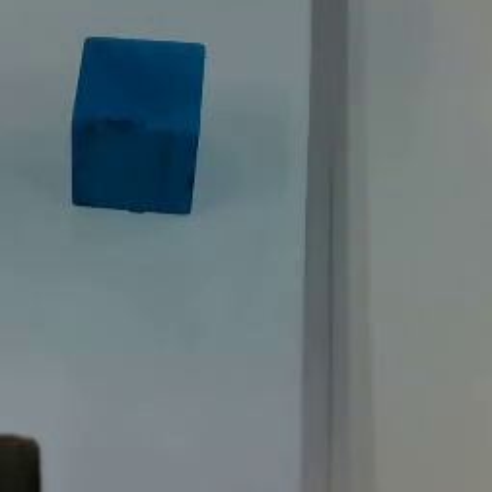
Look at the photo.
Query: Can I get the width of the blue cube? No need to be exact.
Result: 5 centimeters
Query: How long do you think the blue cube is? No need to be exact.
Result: 7 centimeters
